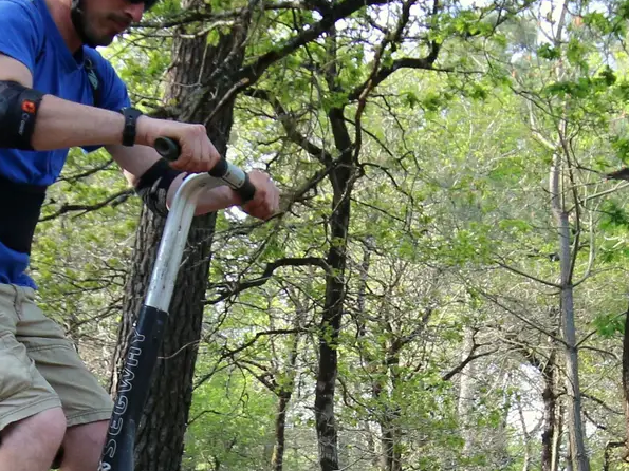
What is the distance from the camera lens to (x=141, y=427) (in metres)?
7.14

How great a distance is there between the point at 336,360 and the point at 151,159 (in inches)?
497

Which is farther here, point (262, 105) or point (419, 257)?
point (419, 257)

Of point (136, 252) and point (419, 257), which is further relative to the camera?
point (419, 257)

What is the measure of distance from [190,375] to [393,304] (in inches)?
448

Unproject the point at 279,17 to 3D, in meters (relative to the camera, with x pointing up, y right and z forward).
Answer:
(1.36, -0.24, 7.49)

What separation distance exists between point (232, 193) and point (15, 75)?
693mm

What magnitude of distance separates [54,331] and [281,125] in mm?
6727

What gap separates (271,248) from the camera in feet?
35.0

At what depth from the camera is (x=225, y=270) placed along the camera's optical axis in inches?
471

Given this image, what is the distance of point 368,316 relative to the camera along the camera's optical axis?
15090 millimetres

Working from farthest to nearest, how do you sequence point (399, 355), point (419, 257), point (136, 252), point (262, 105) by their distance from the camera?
point (399, 355)
point (419, 257)
point (262, 105)
point (136, 252)

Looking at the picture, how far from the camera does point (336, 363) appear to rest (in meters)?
15.4

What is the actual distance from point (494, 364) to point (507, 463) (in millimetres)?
3771

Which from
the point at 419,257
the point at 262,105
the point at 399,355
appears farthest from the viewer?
the point at 399,355

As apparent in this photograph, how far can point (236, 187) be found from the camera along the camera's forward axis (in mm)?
2980

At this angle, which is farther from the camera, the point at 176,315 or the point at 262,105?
the point at 262,105

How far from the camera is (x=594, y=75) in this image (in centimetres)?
1066

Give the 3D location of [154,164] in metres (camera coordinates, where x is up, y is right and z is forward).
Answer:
(0.18, -0.40, 2.89)

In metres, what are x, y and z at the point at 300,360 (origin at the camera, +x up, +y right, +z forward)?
(-1.99, -0.23, 18.35)

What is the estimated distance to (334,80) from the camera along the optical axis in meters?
8.96

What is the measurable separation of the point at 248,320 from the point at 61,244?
23.5 ft

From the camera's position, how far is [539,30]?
54.5 ft
